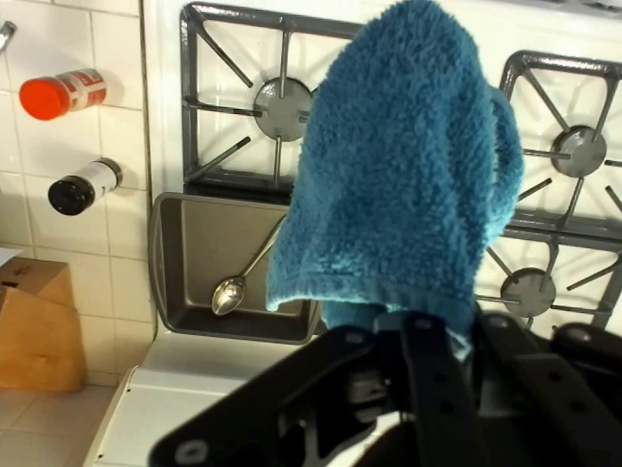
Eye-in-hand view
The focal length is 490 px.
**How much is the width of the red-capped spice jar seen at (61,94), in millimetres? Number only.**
46

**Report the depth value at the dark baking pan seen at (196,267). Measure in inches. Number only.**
28.5

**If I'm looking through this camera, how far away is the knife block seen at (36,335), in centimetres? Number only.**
66.8

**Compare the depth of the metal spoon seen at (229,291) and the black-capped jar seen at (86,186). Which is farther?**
metal spoon

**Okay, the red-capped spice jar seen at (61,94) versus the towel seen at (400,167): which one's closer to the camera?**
towel

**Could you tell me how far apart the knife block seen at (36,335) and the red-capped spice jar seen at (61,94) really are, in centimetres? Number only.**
33.6

